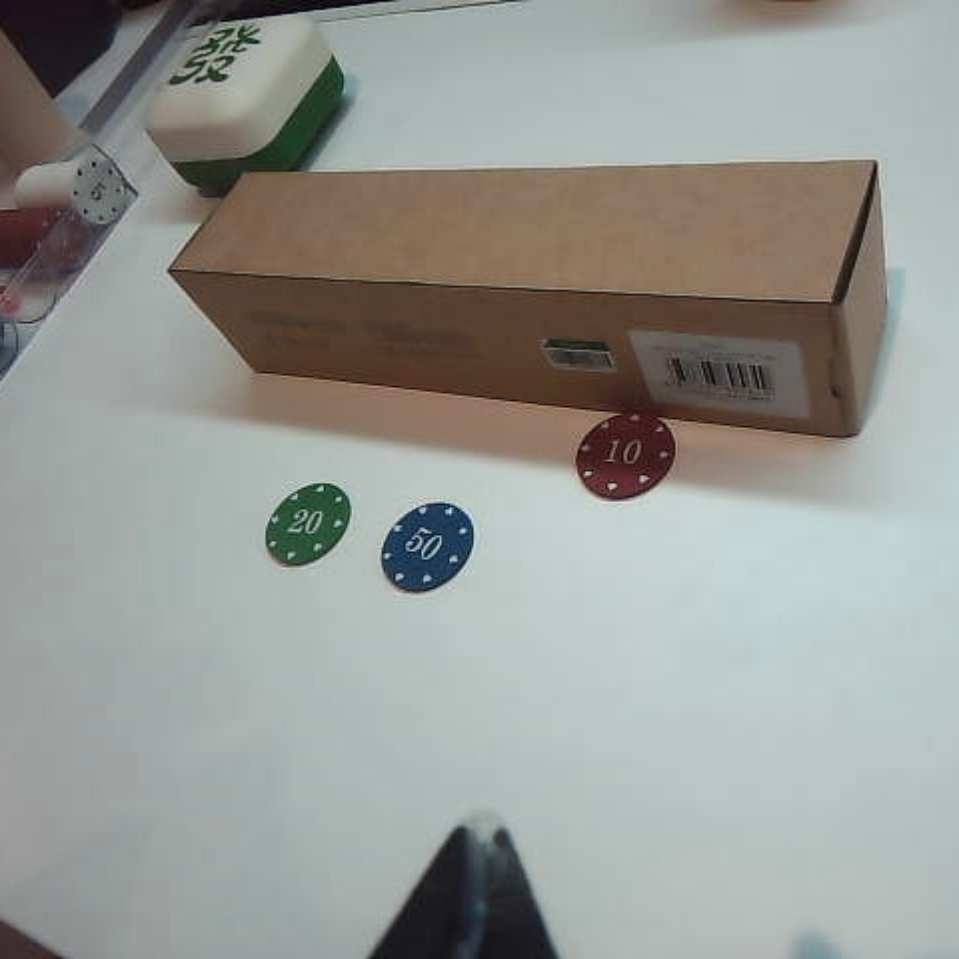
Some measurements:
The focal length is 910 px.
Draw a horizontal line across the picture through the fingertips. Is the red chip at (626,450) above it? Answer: yes
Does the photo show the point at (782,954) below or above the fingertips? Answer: below
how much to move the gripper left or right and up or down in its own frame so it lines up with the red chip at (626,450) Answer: right: 2.8 cm, down: 9.2 cm
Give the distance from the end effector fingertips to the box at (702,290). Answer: approx. 22.5 cm
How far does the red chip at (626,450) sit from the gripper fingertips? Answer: approx. 25.9 cm
